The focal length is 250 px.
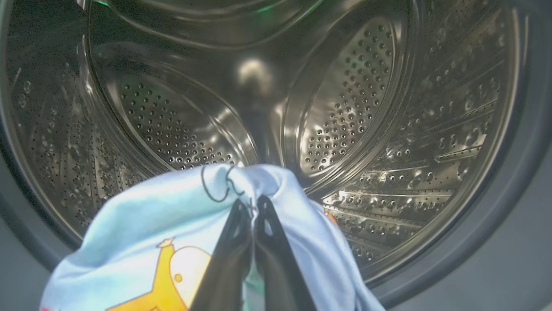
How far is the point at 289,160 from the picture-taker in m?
0.405

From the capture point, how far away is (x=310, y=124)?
394mm

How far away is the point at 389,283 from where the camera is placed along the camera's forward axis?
0.213m

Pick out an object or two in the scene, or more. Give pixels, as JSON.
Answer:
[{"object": "gasket", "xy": [542, 194]}, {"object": "clothes", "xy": [147, 220]}]

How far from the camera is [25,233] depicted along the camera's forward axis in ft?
0.439

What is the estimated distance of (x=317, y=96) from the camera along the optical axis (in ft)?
1.232

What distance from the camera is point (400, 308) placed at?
0.638ft
